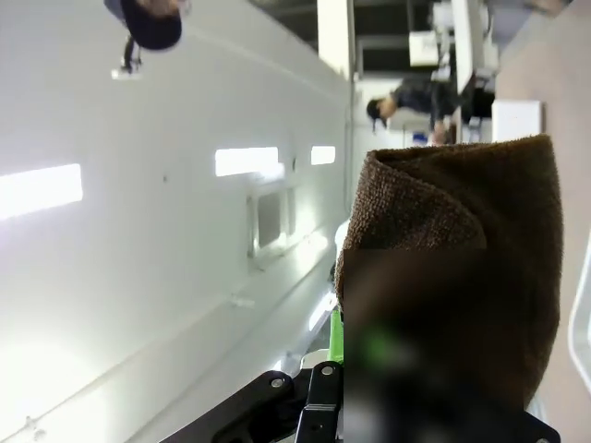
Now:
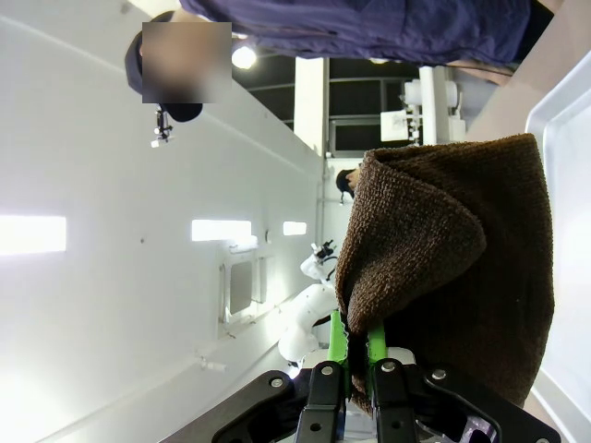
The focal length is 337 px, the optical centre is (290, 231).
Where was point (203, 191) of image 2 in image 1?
[225, 122]
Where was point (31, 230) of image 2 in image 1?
[44, 185]
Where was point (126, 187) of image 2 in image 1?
[141, 127]
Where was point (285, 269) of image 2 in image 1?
[314, 197]
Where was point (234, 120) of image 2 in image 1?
[253, 47]
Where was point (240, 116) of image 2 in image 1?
[260, 43]
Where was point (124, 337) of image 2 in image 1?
[150, 280]
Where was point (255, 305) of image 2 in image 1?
[284, 236]
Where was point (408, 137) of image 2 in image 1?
[438, 60]
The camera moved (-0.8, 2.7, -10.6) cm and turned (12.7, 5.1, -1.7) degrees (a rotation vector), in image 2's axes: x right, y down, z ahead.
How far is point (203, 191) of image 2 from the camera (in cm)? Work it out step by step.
Same point in image 1: (225, 122)
Lens distortion: small
With the camera's turn undone = (225, 122) rotated by (-12.7, -5.1, 1.7) degrees = (199, 197)
Shift in y = 197 - 191 = 6 px, too small to triangulate
Depth by eye ≈ 267.7 cm
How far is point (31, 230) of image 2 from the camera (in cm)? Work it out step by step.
Same point in image 1: (44, 185)
Lens distortion: too large to triangulate
Depth by eye ≈ 127.9 cm
